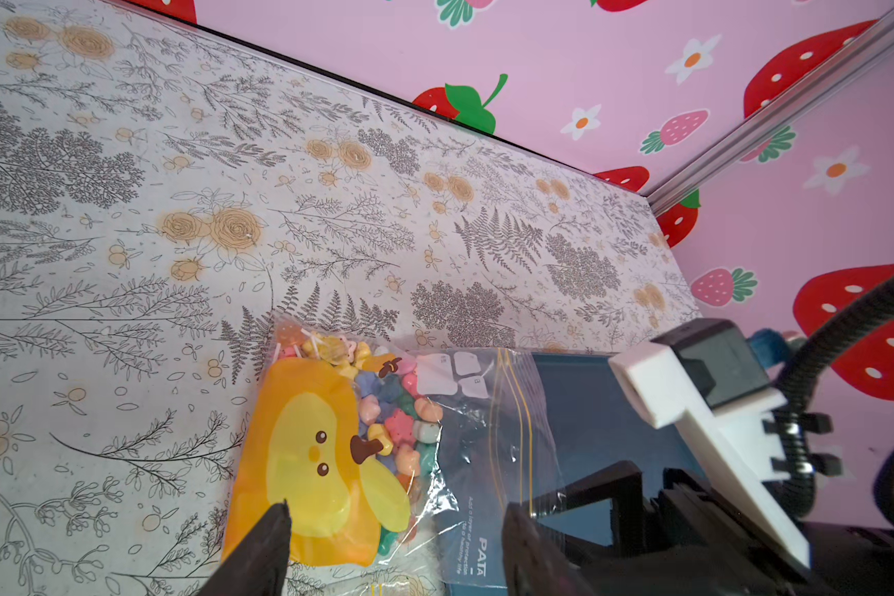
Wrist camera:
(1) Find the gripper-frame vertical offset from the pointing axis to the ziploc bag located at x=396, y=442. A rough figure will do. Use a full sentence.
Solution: The up/down move of the end effector in its own frame that lines it up with the ziploc bag located at x=396, y=442 is 8 cm down.
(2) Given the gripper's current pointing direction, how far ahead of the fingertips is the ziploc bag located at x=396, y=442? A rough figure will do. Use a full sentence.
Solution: The ziploc bag located at x=396, y=442 lies ahead of the gripper tips, along the gripper axis, by 11 cm.
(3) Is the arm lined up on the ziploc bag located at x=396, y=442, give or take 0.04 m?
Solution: no
